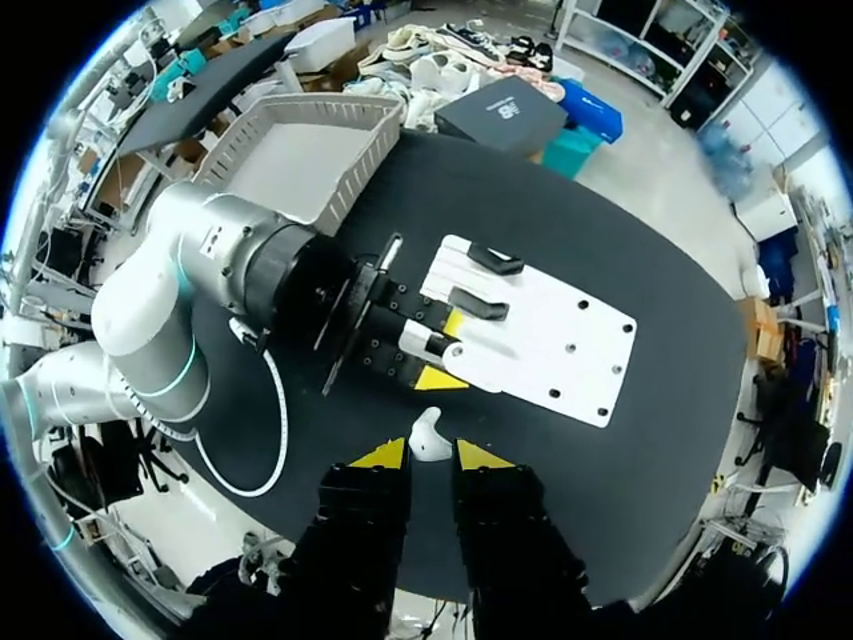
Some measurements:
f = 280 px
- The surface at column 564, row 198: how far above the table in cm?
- About 0.0 cm.
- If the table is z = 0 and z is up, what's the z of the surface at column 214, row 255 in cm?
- About 19.4 cm.
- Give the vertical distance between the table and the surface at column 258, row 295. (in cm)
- About 22.2 cm.
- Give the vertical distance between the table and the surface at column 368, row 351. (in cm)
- About 14.3 cm.
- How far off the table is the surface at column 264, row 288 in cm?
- About 22.4 cm.
